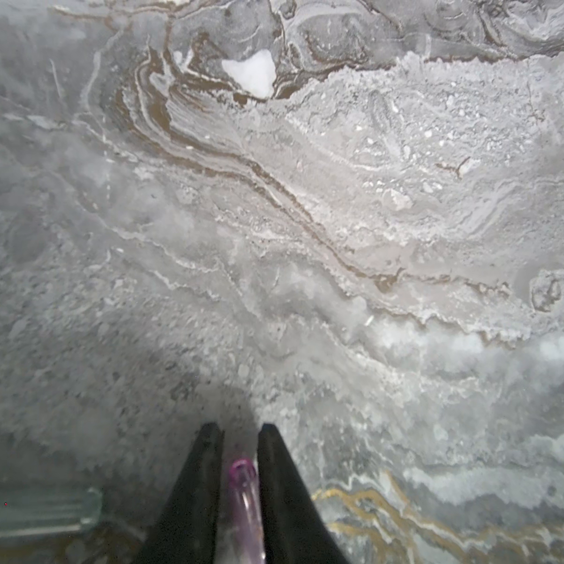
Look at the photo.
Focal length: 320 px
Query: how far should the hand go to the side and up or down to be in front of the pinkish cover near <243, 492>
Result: right by 0.1 centimetres, down by 1.1 centimetres
